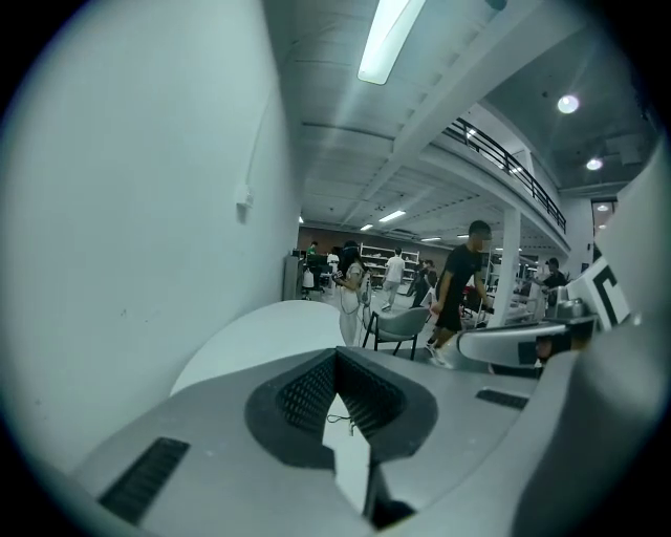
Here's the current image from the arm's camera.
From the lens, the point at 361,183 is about 288.7 centimeters away.
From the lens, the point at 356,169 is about 241.8 centimeters away.
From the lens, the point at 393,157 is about 161.5 centimeters away.
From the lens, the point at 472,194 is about 239.3 centimeters away.
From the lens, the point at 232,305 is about 66.8 centimeters away.
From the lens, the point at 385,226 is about 472.8 centimeters away.
